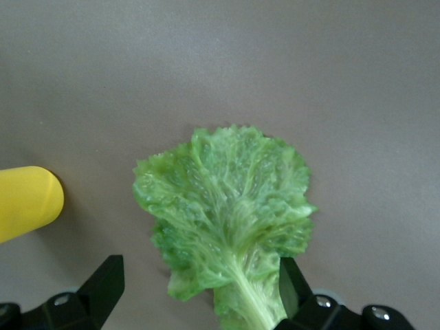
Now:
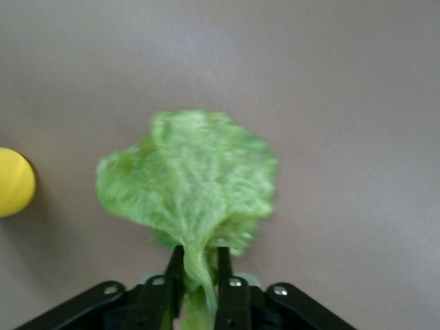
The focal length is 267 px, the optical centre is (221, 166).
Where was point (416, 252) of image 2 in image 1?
[414, 226]
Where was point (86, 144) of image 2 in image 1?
[106, 155]
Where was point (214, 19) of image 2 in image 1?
[212, 30]
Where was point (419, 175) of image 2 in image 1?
[412, 157]
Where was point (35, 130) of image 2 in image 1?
[58, 147]
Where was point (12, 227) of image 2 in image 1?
[48, 235]
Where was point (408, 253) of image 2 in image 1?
[407, 227]
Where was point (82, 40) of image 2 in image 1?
[92, 60]
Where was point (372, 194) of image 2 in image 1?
[370, 178]
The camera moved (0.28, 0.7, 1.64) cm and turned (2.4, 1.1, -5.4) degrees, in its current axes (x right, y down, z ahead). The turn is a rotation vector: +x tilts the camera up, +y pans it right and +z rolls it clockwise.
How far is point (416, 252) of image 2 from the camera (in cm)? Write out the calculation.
Match in image 1: (414, 226)
Lens distortion: small
With the camera's turn undone = (414, 226) rotated by (-2.4, -1.1, 5.4) degrees = (402, 255)
Parallax in x = 402 - 416 = -14 px
Pixels from centre = 402 - 221 = 181 px
Depth = (focal length * move right - pixels from centre * move ahead) / parallax = (267 * 0.28 - 181 * 1.64) / (-14) = (74.76 - 296.84) / (-14) = -222.08 / (-14) = 15.9 cm
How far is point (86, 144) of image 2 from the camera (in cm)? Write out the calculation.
Match in image 1: (106, 155)
Lens distortion: small
With the camera's turn undone = (106, 155) rotated by (-2.4, -1.1, 5.4) degrees = (101, 155)
Parallax in x = 101 - 86 = 15 px
Pixels from centre = 101 - 221 = -120 px
Depth = (focal length * move right - pixels from centre * move ahead) / parallax = (267 * 0.28 - (-120) * 1.64) / 15 = (74.76 - (-196.8)) / 15 = 271.56 / 15 = 18.1 cm
